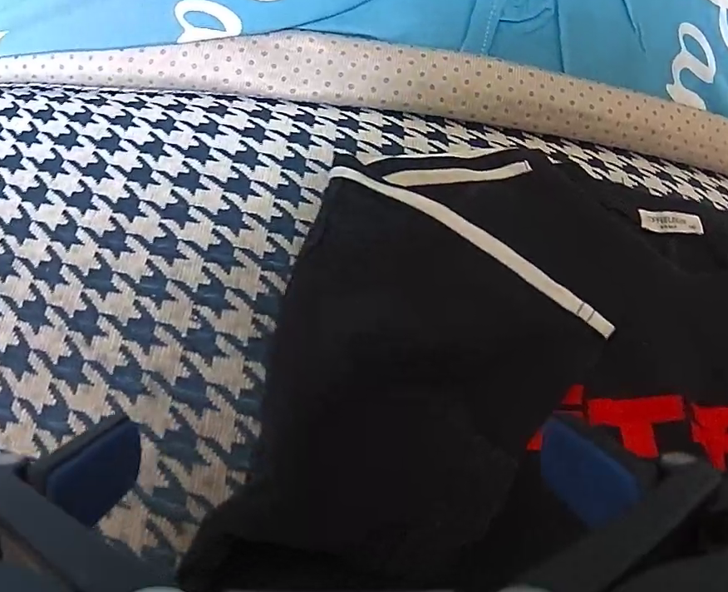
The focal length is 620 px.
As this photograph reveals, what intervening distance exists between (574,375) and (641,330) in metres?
0.046

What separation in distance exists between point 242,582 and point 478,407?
4.25 inches

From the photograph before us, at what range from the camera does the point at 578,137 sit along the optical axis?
1.196ft

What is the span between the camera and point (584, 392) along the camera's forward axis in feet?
0.807

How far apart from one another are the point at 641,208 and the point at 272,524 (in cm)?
25.3

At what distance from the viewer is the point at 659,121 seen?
0.356m

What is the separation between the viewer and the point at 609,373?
251mm

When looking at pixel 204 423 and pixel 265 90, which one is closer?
pixel 204 423

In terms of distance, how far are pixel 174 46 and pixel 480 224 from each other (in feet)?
0.671

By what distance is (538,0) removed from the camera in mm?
340

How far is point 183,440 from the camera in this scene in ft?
0.708

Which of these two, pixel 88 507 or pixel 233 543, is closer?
pixel 88 507

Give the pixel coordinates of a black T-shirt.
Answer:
[434, 352]

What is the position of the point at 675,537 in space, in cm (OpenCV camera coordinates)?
(4.6, 3.6, 7.9)

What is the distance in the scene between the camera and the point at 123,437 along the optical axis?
12.6 centimetres

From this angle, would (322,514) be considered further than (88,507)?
Yes

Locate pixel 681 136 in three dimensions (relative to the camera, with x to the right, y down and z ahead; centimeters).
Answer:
(20.9, -10.2, 35.9)

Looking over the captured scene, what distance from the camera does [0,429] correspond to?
0.202m
